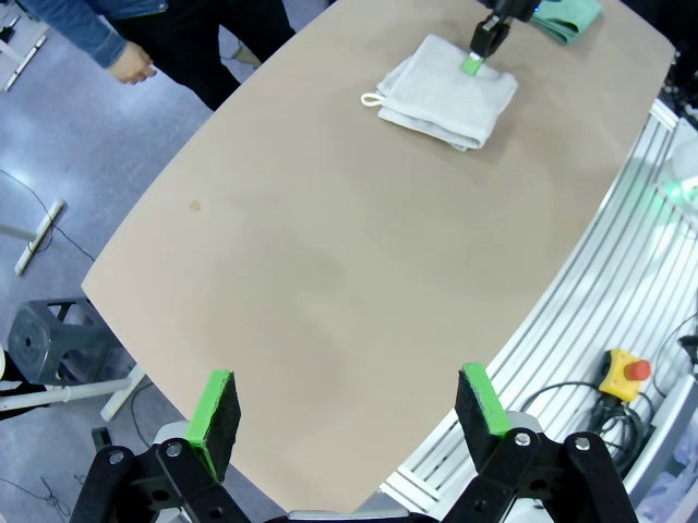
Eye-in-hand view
How far is the cream towel @ (447, 92) from where the picture was taken? I need it in inches. Return JSON.
Answer: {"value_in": 22.2}
Depth of the spot at (397, 324) from the viewer? I need it in inches. Return JSON.
Answer: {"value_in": 21.4}
From this vantage point, how far off is the spot at (189, 265)? I need it in inches. Return JSON.
Answer: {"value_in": 23.2}
